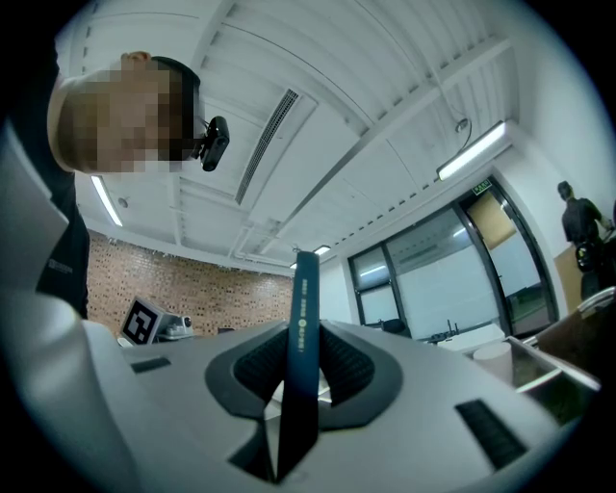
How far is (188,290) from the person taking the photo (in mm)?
2642

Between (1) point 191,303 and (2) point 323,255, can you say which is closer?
(1) point 191,303

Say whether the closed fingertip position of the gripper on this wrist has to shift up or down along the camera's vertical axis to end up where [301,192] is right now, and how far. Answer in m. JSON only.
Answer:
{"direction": "up", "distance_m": 0.705}

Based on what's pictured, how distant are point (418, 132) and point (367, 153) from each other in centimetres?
86.1

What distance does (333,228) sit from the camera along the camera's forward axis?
3.093 m

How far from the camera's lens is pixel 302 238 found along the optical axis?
129.95 inches

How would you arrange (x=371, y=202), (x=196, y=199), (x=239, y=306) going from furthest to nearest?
(x=239, y=306), (x=371, y=202), (x=196, y=199)

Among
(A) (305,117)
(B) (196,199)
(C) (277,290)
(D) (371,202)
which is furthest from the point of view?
(C) (277,290)

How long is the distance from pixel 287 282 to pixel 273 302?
73.7cm

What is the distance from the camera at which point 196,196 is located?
1942mm

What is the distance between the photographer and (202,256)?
306.7 centimetres

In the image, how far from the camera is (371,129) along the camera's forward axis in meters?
1.364

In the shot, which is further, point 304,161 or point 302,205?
point 302,205

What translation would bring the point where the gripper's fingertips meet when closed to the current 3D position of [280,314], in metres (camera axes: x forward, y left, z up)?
(3.561, 0.685, -1.812)

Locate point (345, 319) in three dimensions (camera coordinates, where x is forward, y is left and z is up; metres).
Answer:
(3.057, -0.883, -1.694)

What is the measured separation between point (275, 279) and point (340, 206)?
270.5 cm

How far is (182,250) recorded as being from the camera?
281.5cm

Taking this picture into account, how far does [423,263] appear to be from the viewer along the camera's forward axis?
2.321 meters

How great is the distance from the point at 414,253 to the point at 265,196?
9.402ft

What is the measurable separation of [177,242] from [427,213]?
5375 millimetres

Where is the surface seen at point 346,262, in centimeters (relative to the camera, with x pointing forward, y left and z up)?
(363.8, -101.6, -44.5)

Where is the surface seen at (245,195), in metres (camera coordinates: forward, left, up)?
(1.750, 0.779, 0.634)

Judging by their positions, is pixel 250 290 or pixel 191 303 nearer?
pixel 191 303

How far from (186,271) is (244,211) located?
2118 millimetres

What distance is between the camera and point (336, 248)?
11.986ft

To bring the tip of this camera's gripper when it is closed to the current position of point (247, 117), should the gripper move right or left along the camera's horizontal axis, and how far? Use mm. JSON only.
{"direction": "left", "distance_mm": 612}

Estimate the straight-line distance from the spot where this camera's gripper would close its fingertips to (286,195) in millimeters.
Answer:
1791
